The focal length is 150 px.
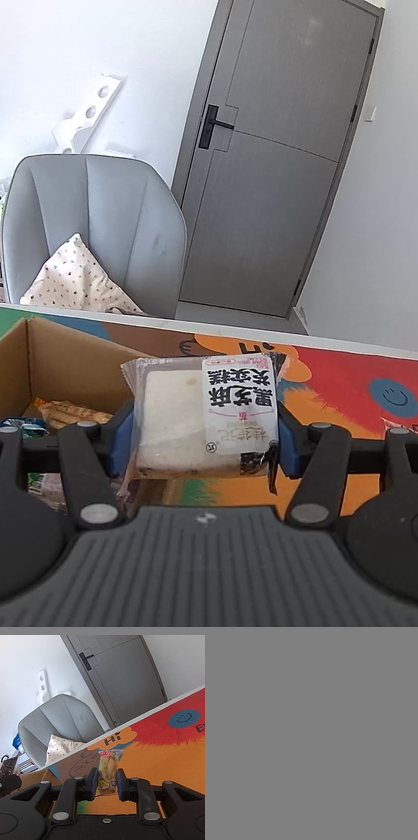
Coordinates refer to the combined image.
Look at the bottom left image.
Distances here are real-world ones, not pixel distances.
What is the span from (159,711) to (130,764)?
22.7 cm

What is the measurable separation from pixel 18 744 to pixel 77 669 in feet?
4.032

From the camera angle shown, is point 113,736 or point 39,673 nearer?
point 113,736

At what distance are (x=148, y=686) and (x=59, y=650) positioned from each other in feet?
3.860

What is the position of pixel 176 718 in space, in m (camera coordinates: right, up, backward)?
(0.204, 0.052, -0.394)

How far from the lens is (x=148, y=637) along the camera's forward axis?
4.668 feet

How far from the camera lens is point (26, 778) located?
30.7cm

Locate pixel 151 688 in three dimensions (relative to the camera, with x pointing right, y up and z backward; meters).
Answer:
(0.618, 0.622, -1.851)

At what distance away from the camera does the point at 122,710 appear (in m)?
1.949

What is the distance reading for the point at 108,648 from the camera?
62.73 inches

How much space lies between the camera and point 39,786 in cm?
8.5

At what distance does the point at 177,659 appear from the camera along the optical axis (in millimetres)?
1147

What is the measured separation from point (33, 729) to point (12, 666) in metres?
1.327

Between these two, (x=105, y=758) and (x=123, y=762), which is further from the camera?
(x=123, y=762)

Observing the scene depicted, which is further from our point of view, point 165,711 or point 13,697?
point 13,697

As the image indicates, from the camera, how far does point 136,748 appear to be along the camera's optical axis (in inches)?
14.74

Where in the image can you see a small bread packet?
(107, 773)

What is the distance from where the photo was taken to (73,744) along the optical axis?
35.71 inches
